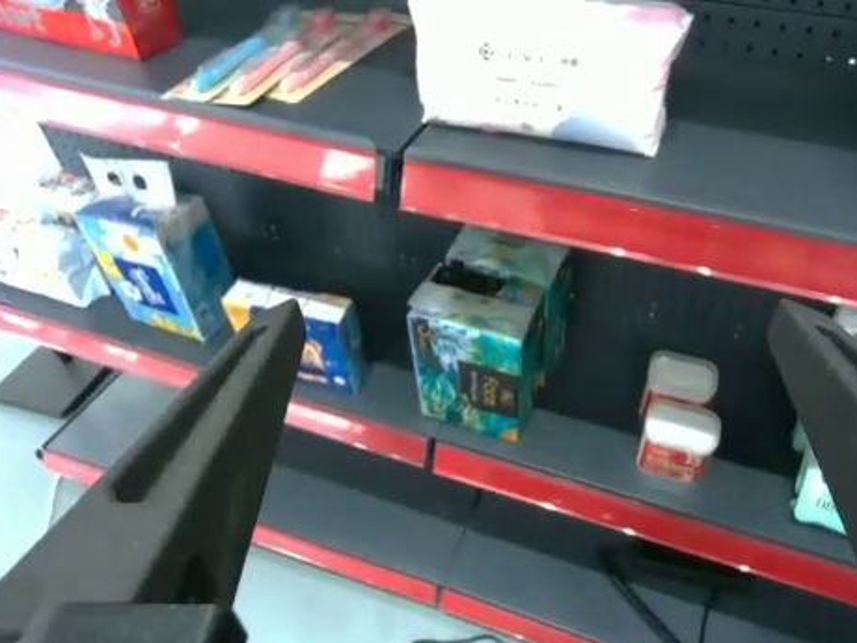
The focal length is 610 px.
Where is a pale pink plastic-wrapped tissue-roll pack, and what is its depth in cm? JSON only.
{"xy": [535, 68], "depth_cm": 44.6}
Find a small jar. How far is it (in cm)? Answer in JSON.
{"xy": [679, 437], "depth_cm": 68.3}
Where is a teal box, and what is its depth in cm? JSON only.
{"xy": [157, 250], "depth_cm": 72.8}
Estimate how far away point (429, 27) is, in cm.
45.0
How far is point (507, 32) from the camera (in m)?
0.438
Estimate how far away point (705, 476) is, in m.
0.726
